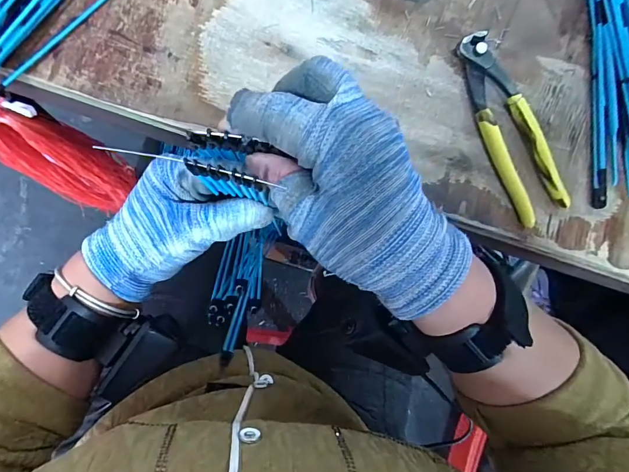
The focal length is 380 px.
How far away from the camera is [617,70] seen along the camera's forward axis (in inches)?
14.35

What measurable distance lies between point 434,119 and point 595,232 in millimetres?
178

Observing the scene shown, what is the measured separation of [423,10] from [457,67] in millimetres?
57

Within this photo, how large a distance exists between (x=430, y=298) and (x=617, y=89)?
325mm

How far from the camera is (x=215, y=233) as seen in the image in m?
0.229

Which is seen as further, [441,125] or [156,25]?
[441,125]

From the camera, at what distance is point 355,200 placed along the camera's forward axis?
6.36 inches

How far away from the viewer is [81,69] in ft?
0.910

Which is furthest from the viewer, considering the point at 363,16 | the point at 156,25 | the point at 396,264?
the point at 363,16

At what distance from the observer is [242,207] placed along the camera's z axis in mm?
230

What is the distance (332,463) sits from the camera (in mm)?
184

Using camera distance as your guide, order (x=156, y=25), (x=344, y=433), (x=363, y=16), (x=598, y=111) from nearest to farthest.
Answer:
(x=344, y=433) < (x=156, y=25) < (x=363, y=16) < (x=598, y=111)

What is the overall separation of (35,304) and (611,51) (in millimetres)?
512

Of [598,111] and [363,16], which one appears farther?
[598,111]

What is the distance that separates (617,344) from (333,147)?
95.9 centimetres

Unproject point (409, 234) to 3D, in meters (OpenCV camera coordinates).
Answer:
(0.041, 0.000, 0.170)

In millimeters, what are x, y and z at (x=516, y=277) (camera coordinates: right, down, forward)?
(516, 110, 1000)

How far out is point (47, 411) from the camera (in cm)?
22.4

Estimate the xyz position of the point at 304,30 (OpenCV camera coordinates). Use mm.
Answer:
(-10, -169, 322)

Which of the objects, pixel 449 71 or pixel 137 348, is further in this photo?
pixel 449 71

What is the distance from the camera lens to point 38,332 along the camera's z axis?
0.728 ft

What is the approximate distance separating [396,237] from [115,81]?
247 millimetres

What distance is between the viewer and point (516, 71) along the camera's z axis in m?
0.360
